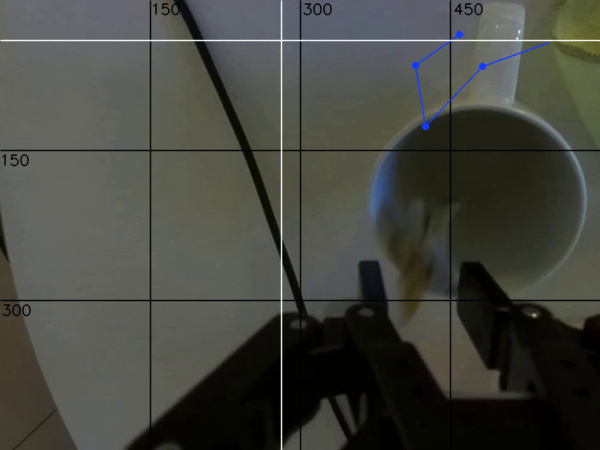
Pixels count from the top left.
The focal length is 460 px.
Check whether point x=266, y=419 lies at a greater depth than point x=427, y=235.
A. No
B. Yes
A
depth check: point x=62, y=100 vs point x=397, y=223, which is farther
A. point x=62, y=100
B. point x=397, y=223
A
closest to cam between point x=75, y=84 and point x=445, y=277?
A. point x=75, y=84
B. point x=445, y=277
B
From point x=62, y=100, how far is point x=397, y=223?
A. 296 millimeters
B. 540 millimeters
A
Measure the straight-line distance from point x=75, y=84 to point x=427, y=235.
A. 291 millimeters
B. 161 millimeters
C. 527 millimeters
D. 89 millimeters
A
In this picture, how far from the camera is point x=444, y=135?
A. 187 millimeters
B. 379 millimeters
A
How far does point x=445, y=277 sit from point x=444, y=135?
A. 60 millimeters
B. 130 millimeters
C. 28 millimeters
A
